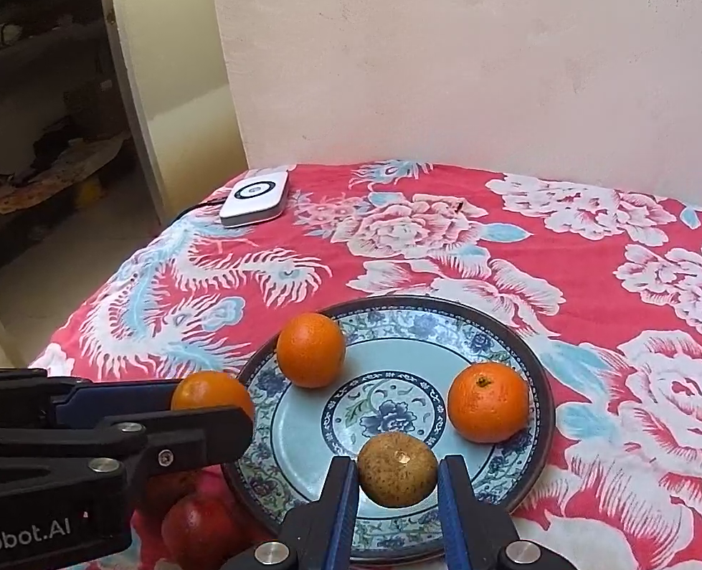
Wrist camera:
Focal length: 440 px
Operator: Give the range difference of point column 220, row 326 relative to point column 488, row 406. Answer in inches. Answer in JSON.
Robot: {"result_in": 5}
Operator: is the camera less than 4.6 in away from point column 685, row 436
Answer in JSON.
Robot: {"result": false}
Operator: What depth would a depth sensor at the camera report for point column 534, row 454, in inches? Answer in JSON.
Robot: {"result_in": 6}
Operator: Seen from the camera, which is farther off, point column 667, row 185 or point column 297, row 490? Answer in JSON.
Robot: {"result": "point column 667, row 185"}
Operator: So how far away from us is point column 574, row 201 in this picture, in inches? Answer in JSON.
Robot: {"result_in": 14}
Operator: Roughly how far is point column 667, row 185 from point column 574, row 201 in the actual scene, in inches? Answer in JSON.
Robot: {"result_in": 4}
